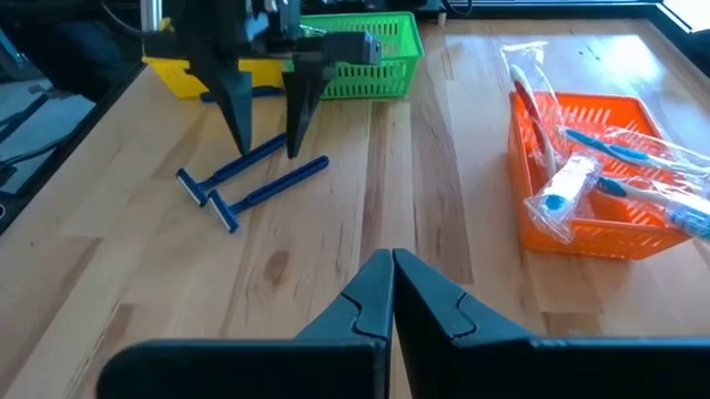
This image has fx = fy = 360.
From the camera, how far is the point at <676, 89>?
About 42.5 centimetres.
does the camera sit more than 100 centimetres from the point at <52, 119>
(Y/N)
Y.
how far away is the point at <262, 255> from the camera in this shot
About 29.2 centimetres.
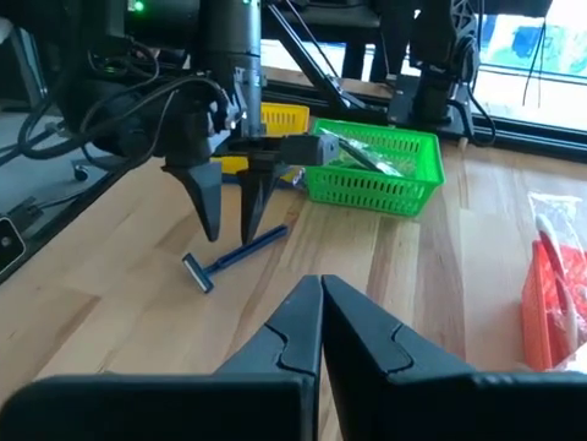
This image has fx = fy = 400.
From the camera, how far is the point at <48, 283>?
About 35.3 centimetres.
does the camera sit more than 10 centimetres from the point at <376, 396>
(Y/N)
N.
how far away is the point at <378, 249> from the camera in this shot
About 41.4 centimetres.
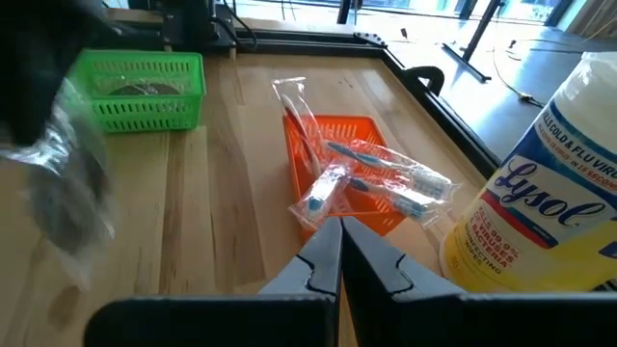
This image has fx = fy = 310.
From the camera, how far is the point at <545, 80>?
About 306.2 centimetres.
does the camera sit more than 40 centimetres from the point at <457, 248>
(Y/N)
N.
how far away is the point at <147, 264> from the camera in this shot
About 26.9 centimetres.
